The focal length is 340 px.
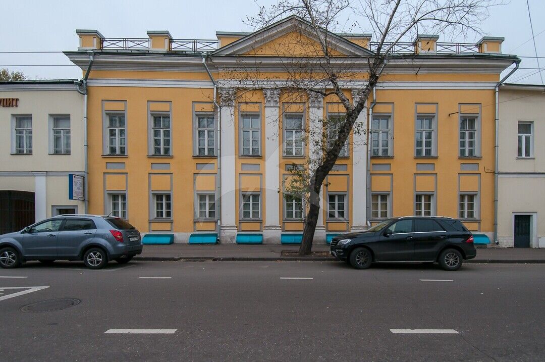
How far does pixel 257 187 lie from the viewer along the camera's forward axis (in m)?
16.1

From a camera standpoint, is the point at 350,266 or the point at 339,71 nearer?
the point at 350,266

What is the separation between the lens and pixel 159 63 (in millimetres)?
15672

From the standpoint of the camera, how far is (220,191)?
1600 cm

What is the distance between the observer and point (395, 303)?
21.5 ft

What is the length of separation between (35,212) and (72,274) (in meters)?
8.55

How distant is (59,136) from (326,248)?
13.5 metres

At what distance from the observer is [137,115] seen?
1605 centimetres

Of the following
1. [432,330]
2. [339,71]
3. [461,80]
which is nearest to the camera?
[432,330]

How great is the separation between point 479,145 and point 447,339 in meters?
14.0

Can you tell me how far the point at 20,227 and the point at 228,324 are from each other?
51.6 ft

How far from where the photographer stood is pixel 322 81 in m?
14.3

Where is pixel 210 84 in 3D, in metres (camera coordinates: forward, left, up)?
(16.02, 2.90, 4.51)

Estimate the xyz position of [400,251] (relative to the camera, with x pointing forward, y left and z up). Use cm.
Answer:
(1028, -385, -212)

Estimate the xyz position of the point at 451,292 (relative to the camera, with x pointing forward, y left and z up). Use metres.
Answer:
(7.48, -3.92, -2.44)

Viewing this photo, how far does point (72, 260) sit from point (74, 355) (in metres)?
7.72

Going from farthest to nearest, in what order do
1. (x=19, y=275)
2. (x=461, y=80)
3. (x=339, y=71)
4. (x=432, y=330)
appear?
1. (x=461, y=80)
2. (x=339, y=71)
3. (x=19, y=275)
4. (x=432, y=330)

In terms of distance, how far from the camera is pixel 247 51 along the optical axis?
51.8ft

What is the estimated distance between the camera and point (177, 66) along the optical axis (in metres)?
15.8

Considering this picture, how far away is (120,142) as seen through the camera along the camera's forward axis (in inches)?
642

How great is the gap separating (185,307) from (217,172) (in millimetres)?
10275
